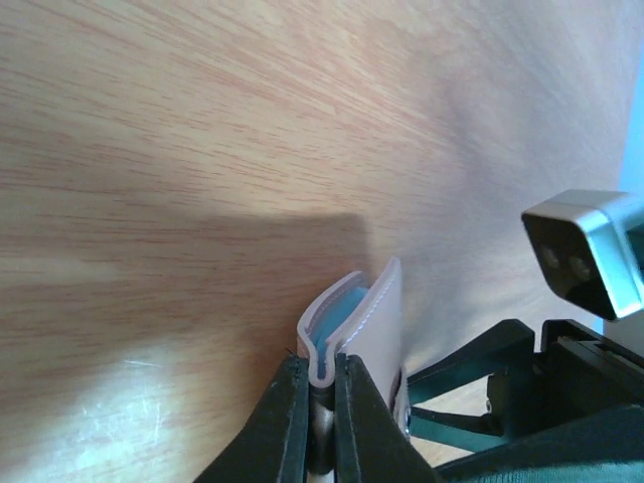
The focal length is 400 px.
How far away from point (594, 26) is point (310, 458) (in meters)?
0.460

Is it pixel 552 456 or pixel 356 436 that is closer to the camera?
pixel 356 436

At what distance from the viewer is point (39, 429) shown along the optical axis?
0.084 m

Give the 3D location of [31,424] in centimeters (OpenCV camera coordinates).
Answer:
(-6.1, 3.9, 8.2)

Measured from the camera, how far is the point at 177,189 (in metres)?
0.099

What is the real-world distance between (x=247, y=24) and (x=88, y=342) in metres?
0.090

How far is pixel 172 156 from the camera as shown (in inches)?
3.79

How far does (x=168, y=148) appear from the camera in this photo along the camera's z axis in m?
0.095

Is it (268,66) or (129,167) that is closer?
(129,167)

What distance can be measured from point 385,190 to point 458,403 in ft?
0.537

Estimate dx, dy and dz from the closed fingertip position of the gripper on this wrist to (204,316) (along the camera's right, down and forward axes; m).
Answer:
(-0.032, -0.012, 0.014)

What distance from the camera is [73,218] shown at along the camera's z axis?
0.083 m

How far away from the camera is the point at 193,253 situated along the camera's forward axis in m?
0.104

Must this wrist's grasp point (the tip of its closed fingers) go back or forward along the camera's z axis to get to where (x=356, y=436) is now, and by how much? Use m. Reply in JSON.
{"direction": "back", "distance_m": 0.035}

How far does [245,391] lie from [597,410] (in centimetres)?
12.8

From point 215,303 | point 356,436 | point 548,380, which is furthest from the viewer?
point 548,380

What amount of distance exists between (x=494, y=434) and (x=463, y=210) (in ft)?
0.369

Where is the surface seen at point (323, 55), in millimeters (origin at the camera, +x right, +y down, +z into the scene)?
(2, -59, 127)

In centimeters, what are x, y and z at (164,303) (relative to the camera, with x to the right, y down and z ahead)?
(-3.9, 1.7, 10.0)

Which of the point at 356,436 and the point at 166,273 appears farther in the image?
the point at 166,273

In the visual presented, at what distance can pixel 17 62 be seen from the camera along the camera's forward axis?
0.239 feet

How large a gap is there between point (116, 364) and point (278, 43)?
97mm

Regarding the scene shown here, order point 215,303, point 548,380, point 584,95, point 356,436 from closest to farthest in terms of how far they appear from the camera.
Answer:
point 356,436, point 215,303, point 548,380, point 584,95

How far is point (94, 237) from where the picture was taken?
8.6cm

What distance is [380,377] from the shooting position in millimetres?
131

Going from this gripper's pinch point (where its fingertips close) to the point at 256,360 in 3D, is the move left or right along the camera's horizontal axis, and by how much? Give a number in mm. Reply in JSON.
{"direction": "left", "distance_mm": 21}

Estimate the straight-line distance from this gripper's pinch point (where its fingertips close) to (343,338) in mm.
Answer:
11
